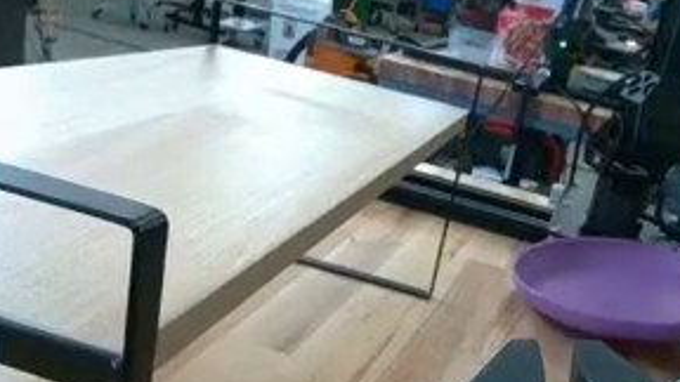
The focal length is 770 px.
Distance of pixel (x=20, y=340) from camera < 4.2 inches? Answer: No.
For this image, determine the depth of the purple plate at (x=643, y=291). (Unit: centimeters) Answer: 64 centimeters.
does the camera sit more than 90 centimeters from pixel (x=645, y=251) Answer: No.
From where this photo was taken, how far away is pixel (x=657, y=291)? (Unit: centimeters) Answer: 64 centimeters.
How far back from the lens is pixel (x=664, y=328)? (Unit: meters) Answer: 0.53 meters.
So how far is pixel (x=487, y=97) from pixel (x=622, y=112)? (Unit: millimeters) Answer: 1178 millimeters.
